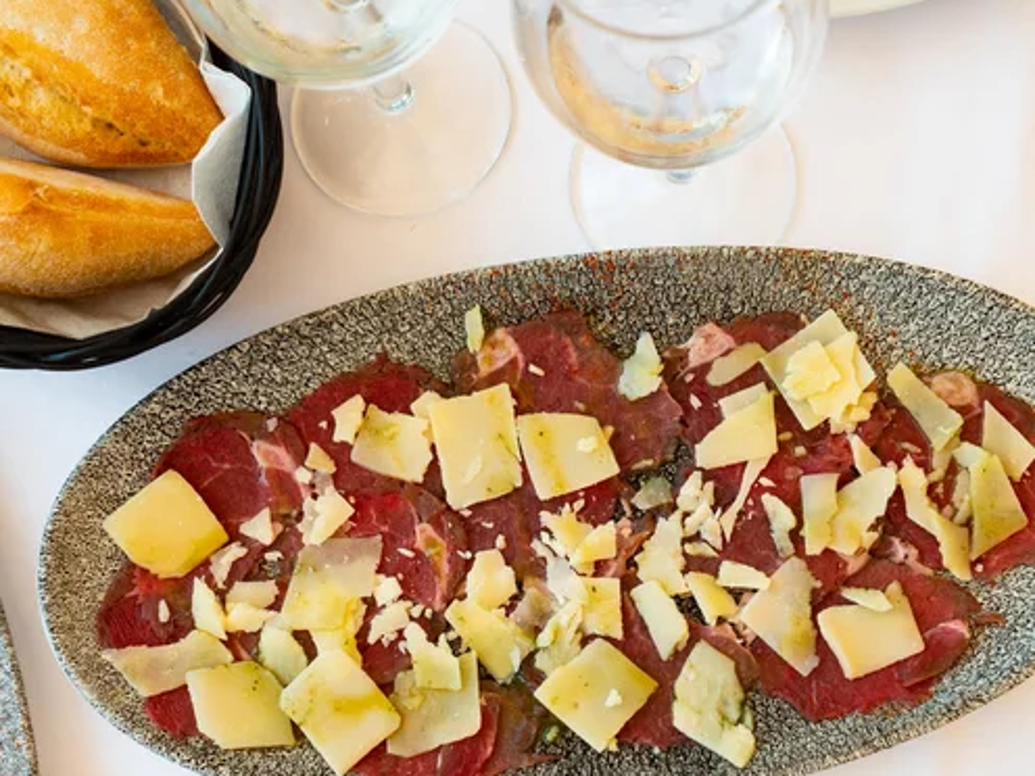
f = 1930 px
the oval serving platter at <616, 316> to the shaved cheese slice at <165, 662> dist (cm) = 18.7
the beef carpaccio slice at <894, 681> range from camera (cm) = 62.6
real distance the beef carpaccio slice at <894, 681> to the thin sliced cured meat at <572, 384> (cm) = 14.3
